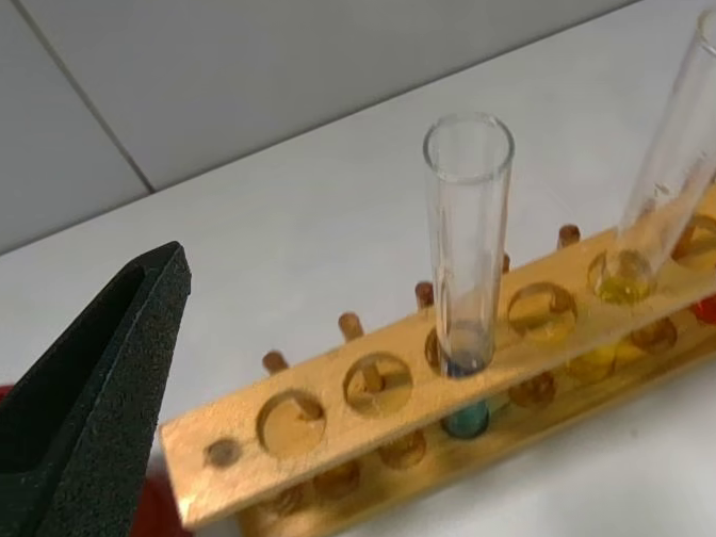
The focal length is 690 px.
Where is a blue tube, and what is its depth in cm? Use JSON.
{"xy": [467, 228], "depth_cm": 15.0}
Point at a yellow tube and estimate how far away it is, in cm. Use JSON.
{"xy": [682, 150], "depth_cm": 17.2}
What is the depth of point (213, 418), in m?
0.221
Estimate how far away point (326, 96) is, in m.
0.386
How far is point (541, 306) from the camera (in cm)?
23.2
